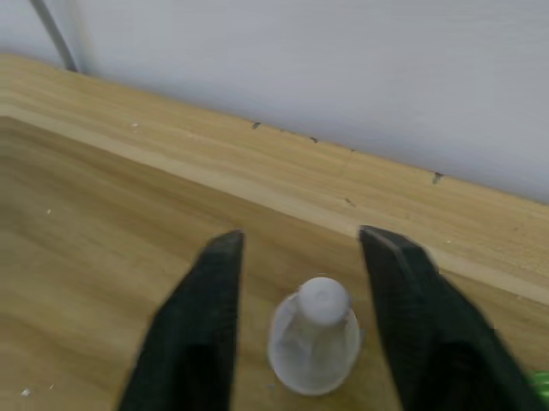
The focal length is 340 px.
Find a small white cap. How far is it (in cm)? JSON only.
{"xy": [322, 299], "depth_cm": 9.1}
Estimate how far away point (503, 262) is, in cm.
14.4
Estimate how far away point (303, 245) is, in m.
0.145
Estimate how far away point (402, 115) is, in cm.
19.9
